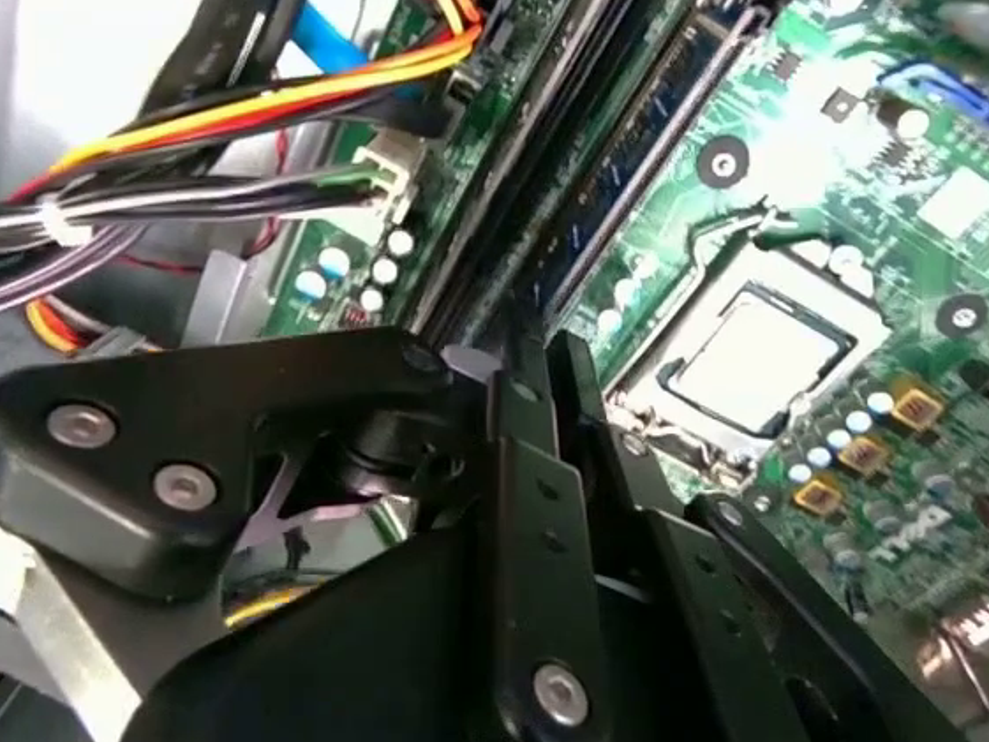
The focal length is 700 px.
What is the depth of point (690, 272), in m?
0.175
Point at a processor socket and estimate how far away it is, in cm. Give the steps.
Position in the image: (771, 333)
Edge pixels: (691, 437), (821, 268)
Span in the image = √((821 - 691)² + (437 - 268)²) = 213 px
Physical span ≈ 5.6 cm
Distance from the camera = focal length · physical span / span in the image = 700 · 5.6 / 213 = 18.4 cm
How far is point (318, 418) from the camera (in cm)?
9.7
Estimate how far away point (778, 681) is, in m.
0.080
